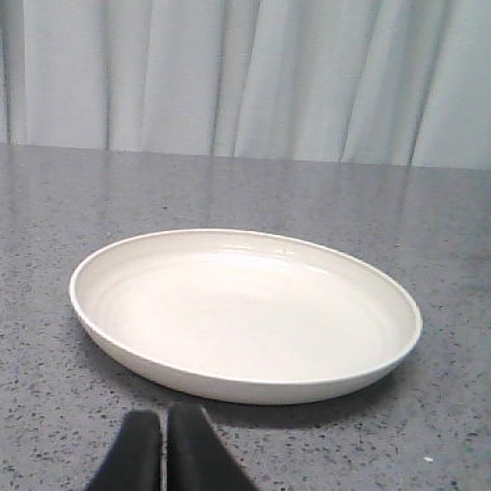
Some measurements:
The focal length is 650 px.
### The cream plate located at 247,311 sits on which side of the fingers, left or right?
Right

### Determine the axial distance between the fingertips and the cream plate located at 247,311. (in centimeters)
Roughly 26.1 centimeters

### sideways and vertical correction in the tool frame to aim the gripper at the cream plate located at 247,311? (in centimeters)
5.6 centimeters right, 8.9 centimeters down

